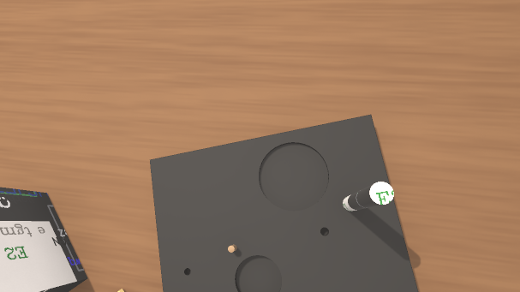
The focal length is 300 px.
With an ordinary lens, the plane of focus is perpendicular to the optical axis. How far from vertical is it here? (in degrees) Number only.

74

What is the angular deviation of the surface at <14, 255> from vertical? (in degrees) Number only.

0

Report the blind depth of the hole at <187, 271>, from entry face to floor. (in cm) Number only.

0.6

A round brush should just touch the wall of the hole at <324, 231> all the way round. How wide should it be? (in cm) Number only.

0.5

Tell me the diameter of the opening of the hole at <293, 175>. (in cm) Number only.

4.7

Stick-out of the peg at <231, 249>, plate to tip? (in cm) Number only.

0.8

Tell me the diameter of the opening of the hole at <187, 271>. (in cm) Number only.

0.5

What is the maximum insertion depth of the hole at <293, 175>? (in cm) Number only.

0.3

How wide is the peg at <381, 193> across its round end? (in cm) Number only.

1.0

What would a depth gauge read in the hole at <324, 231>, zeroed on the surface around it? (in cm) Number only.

0.7

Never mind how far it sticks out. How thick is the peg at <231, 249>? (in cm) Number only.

0.4

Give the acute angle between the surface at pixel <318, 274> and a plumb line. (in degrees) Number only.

90

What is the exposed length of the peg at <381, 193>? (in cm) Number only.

6.8

